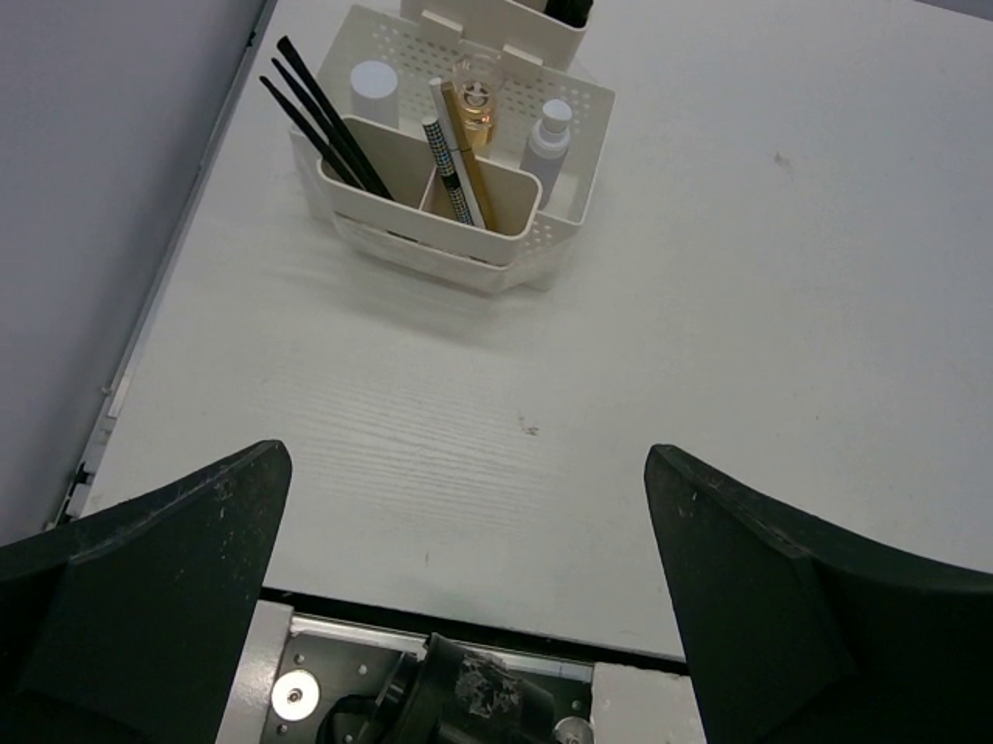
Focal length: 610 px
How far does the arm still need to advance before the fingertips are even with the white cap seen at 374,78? ~29.9 cm.
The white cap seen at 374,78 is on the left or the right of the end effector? Left.
